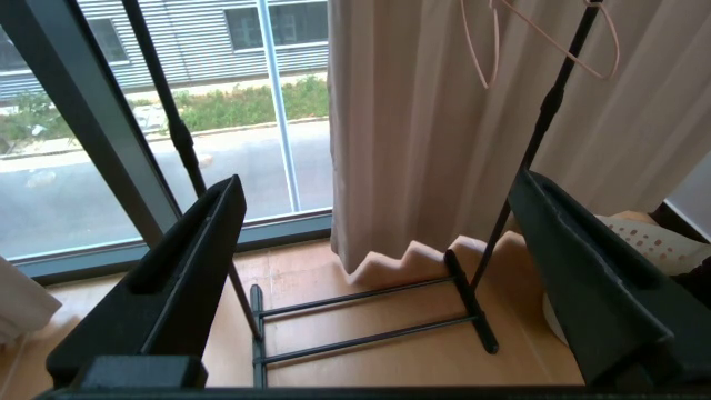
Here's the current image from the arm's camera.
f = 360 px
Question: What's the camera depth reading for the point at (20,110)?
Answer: Roughly 108.8 cm.

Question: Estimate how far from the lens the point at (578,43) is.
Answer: Roughly 64.5 cm.

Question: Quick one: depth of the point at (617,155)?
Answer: Roughly 124.4 cm.

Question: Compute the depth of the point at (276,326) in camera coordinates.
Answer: Roughly 128.6 cm.

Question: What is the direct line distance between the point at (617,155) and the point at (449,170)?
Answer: Roughly 60.9 cm.

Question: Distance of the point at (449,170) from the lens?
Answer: Roughly 117.3 cm.

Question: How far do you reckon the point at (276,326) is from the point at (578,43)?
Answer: Roughly 117.6 cm.

